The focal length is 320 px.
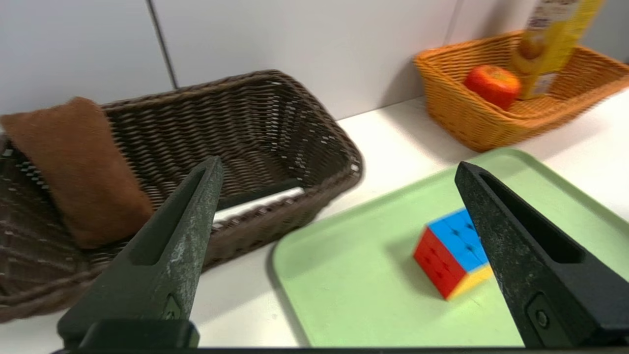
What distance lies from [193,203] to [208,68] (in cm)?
29.4

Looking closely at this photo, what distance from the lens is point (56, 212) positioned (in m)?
0.30

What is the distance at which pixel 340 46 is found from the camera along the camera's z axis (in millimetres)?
406

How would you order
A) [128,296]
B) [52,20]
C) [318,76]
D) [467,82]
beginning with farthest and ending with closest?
[467,82], [318,76], [52,20], [128,296]

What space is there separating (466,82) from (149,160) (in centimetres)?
43.9

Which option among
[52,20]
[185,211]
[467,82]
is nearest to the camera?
[185,211]

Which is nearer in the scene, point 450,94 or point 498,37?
point 450,94

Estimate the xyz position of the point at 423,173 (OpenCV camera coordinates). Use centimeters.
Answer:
(14.6, -0.7, 41.9)

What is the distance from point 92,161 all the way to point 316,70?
27.3cm

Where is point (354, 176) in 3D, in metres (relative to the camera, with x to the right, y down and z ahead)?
(0.035, -0.003, 0.274)

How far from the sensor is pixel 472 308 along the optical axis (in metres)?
0.29

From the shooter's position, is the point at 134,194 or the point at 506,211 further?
the point at 134,194

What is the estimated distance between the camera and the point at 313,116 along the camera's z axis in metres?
0.34

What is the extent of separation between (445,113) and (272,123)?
0.839 ft

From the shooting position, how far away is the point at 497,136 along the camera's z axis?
1.342 feet

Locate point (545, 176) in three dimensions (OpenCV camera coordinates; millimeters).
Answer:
(306, -3, 415)

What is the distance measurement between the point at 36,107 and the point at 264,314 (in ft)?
0.94

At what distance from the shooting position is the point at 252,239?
29.6cm

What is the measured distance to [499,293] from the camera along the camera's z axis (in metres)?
0.30

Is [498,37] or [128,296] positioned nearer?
[128,296]

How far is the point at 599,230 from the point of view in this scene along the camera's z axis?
36.0 cm

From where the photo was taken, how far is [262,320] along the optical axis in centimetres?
28.2

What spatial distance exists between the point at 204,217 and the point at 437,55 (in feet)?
1.58
